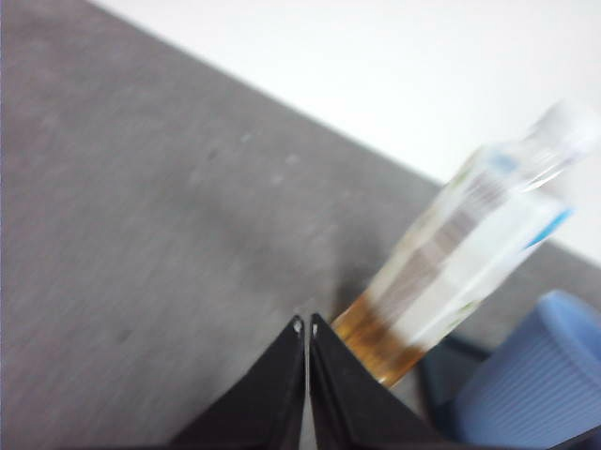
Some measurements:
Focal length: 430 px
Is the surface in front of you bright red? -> No, it's dark grey.
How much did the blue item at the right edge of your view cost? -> I can't tell from the photo.
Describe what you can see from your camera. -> A tilted, blurry view shows a dark grey surface with a white background beyond it. On the right is a pale bottle-like container with a brownish lower part, next to a blue, cup-like object. The dark tips of my gripper show at the bottom of the image.
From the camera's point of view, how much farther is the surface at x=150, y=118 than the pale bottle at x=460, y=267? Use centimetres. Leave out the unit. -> 20.5
